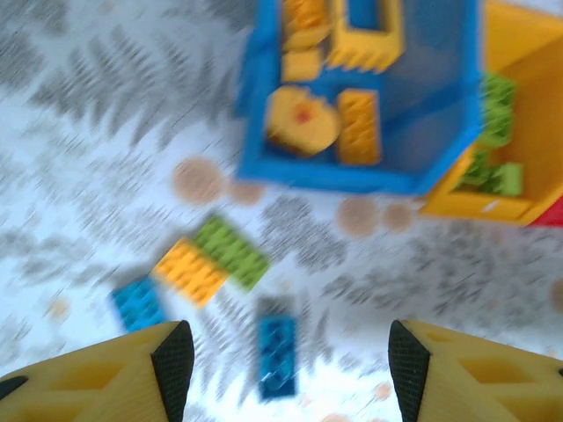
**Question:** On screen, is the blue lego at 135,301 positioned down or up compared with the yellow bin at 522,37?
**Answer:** down

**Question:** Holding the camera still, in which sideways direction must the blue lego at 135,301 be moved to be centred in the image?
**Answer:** right

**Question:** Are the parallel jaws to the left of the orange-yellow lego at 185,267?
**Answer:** no

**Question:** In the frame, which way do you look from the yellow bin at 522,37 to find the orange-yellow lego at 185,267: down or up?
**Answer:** down

